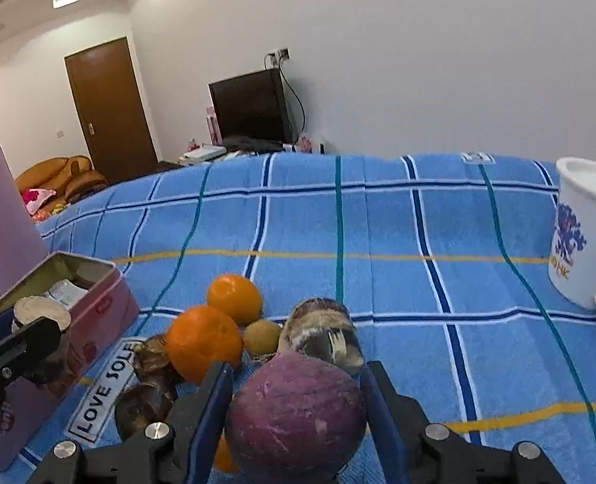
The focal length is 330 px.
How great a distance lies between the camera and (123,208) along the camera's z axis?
0.38 metres

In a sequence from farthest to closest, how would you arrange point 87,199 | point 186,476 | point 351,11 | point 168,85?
point 168,85, point 351,11, point 87,199, point 186,476

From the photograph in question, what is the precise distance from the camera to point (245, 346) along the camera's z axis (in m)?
0.18

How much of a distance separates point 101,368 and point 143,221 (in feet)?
0.66

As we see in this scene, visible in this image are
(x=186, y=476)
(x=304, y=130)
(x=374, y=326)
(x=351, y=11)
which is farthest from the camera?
(x=304, y=130)

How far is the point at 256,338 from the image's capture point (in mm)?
183

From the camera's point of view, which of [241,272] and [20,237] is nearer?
[241,272]

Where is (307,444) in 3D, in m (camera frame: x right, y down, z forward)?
(0.003, 0.058, 0.080)

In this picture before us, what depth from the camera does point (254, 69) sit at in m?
1.86

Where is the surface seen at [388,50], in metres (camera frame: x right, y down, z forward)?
(0.372, -0.817, 1.159)

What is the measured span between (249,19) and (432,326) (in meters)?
2.12

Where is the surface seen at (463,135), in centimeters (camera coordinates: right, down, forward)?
(62.9, -42.7, 108.9)

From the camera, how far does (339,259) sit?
0.899ft

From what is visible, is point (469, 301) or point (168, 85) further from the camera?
point (168, 85)

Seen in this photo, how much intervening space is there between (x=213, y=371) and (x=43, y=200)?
370.2 cm

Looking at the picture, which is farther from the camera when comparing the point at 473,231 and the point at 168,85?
the point at 168,85

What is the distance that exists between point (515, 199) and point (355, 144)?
4.425ft

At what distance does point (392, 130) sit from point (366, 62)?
337 millimetres

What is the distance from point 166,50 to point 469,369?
354.0 centimetres

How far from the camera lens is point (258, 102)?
69.00 inches

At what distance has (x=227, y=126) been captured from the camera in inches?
83.01

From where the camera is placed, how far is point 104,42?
3081 mm

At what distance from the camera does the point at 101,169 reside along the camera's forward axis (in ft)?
11.88
